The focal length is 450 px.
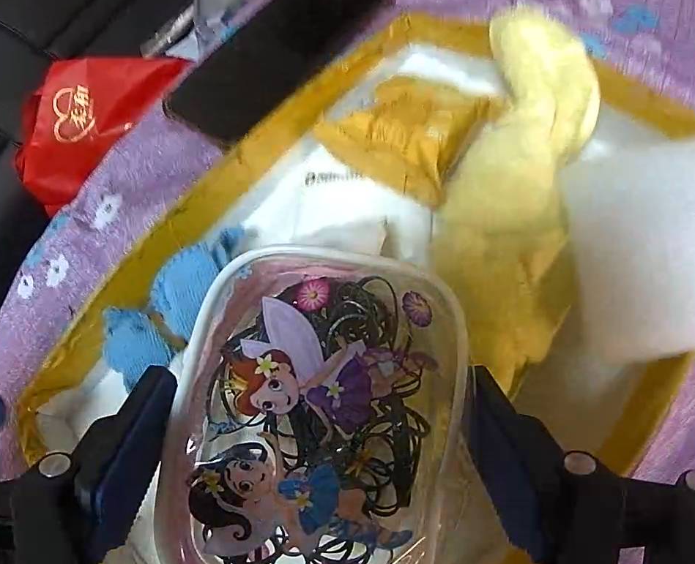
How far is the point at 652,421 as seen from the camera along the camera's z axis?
3.91 inches

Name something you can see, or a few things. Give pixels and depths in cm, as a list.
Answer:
- yellow cloth [519,197]: 13.4 cm
- gold packet [410,127]: 16.4 cm
- black phone [281,51]: 24.6 cm
- red bag [83,125]: 68.9 cm
- white foam block [684,241]: 10.6 cm

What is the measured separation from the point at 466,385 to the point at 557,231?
6.0 centimetres

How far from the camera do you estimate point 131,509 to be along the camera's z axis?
3.00 inches

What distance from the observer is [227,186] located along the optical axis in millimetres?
196

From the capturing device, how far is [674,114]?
0.427 ft

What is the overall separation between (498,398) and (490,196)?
0.223ft

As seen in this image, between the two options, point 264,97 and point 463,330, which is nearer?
point 463,330

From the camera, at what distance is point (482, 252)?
137mm

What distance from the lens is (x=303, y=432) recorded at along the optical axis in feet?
0.323

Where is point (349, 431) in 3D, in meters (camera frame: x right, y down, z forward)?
(0.001, 0.034, 0.099)

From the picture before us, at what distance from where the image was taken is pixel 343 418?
0.329ft

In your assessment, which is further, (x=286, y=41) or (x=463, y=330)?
(x=286, y=41)

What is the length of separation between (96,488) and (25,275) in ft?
0.816

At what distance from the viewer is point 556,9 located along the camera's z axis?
21.3 centimetres

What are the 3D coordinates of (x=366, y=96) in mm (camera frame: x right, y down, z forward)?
(11, -95, 218)

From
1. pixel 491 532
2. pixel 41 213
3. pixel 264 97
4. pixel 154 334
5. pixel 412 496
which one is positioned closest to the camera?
pixel 412 496
